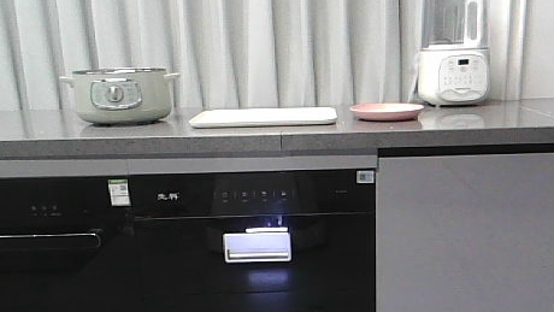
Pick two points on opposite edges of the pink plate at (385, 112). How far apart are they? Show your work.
Real size ≈ 17.6 cm
Opposite edges: (352, 111), (418, 113)
Size in pixels = sqrt((418 - 352)^2 + (113 - 111)^2) = 66 px
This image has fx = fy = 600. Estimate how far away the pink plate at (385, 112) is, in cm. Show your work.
Distance = focal length * real size / size in pixels = 600 * 17.6 / 66 = 160.0 cm
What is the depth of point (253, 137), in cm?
137.7
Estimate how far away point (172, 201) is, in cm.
143.1
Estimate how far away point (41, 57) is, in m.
1.937
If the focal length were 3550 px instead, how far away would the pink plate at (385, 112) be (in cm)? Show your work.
Distance = focal length * real size / size in pixels = 3550 * 17.6 / 66 = 946.7 cm
